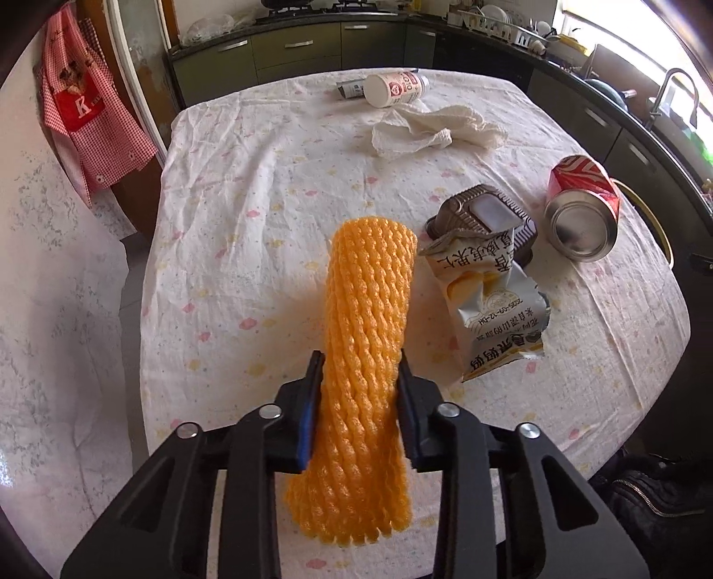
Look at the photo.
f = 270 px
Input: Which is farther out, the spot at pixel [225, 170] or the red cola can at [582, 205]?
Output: It would be the spot at pixel [225, 170].
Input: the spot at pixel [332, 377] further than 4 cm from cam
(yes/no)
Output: Yes
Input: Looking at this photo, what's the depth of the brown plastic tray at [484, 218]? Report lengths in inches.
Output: It's about 6.2 in away.
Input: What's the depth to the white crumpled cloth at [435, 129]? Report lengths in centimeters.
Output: Roughly 23.3 cm from the viewpoint.
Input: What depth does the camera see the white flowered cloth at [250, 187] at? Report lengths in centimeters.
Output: Depth: 20.9 cm.
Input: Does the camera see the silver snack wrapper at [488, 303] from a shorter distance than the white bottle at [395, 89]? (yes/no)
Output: Yes
